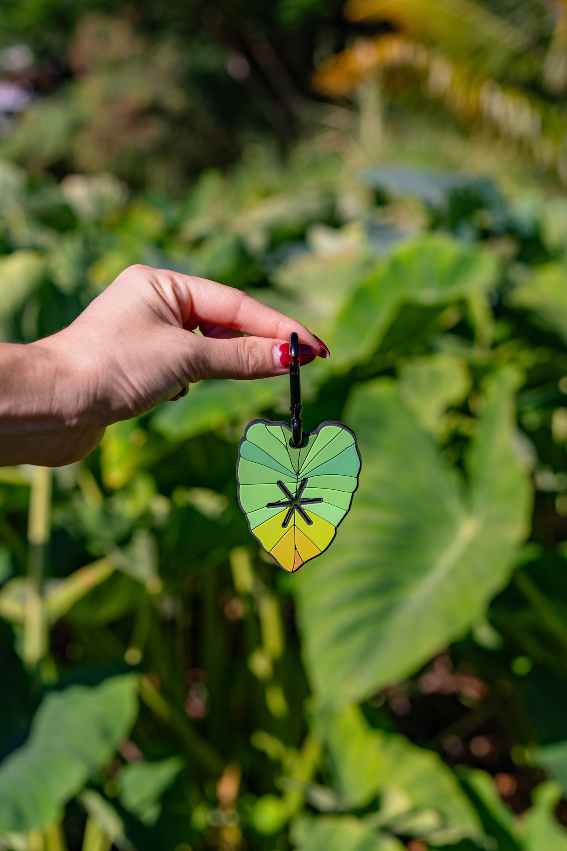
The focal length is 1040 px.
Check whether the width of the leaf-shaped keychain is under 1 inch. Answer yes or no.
no
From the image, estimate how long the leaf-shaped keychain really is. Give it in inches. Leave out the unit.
4.4
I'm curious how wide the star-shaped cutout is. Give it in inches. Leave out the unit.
0.9
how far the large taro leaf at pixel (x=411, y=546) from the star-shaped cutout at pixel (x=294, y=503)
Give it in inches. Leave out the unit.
18.3
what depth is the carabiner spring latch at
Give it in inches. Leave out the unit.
19.2
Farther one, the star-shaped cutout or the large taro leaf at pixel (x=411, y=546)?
large taro leaf
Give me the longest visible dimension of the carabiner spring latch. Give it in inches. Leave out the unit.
2.2
